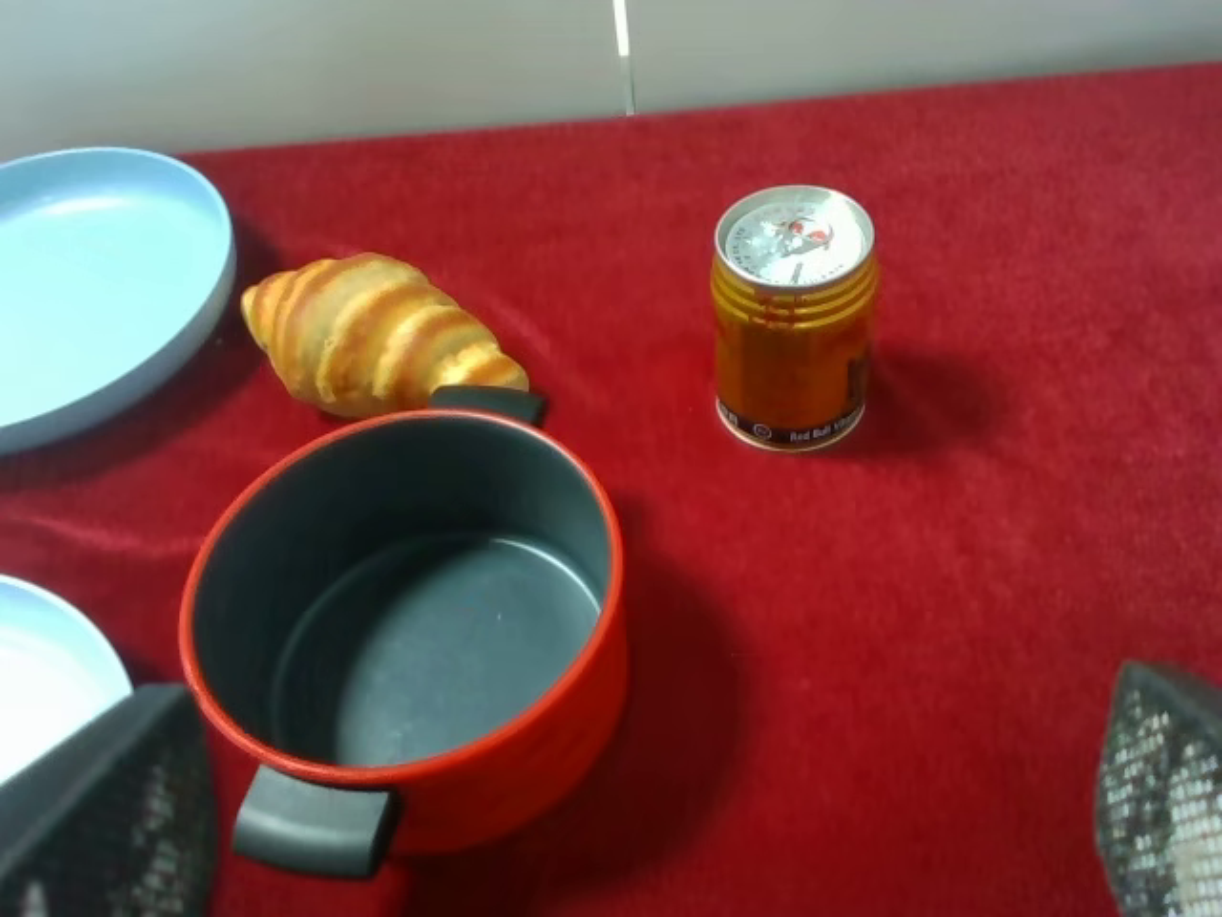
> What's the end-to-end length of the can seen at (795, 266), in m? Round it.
0.11
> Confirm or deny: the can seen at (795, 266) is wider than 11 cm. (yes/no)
no
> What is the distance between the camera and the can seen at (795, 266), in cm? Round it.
44
